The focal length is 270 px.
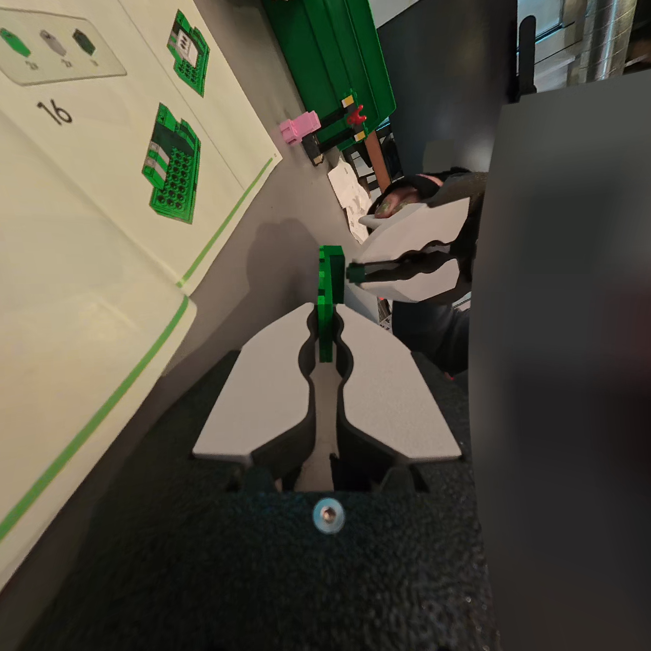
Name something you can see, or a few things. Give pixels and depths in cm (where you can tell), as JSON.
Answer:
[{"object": "green box", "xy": [334, 60], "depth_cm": 39.5}, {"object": "grey table", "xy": [289, 197], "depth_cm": 25.9}, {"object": "green plate assembly", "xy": [330, 278]}]

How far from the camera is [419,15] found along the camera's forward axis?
1.921 meters

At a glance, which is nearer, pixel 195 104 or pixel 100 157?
pixel 100 157

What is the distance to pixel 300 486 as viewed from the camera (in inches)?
5.87

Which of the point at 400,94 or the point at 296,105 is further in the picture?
the point at 400,94

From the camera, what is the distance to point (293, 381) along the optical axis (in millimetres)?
83

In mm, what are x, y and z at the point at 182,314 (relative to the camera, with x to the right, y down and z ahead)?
(-47, -4, 89)

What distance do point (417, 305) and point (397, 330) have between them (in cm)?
6.1

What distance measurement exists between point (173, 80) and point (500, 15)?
2.994 m

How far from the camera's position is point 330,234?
0.365 meters

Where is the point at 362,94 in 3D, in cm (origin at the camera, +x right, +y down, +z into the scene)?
(5.6, -34.7, 41.1)

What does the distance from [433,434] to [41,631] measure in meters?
0.077

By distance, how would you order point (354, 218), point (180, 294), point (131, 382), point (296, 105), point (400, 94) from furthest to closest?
1. point (400, 94)
2. point (354, 218)
3. point (296, 105)
4. point (180, 294)
5. point (131, 382)

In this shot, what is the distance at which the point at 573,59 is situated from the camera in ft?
8.882

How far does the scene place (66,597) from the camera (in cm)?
4.3

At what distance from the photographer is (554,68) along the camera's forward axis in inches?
108.72

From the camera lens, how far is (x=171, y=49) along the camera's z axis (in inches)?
5.88

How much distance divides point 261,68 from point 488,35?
278.9cm
